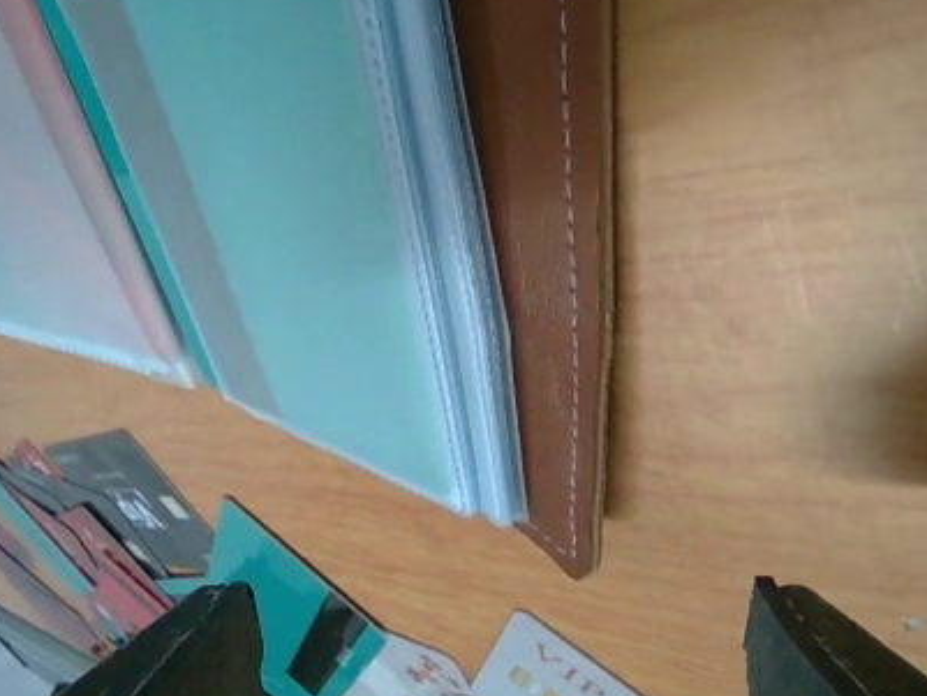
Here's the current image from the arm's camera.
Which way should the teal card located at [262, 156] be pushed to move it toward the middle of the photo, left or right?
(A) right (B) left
A
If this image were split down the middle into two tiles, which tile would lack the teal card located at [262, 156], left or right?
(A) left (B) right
B
